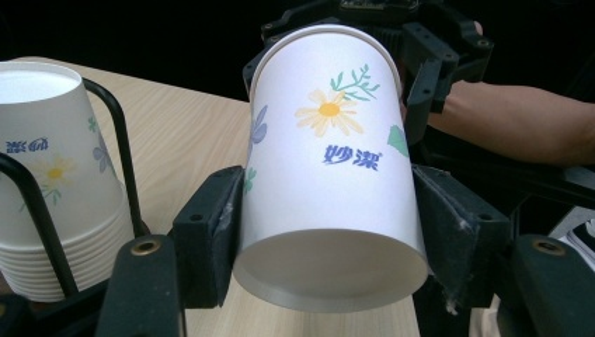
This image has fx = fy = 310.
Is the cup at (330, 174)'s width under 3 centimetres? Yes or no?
no
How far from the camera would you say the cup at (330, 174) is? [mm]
The camera is 67 millimetres from the cup at (330, 174).
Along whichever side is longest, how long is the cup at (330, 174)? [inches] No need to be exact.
My estimate is 3 inches.
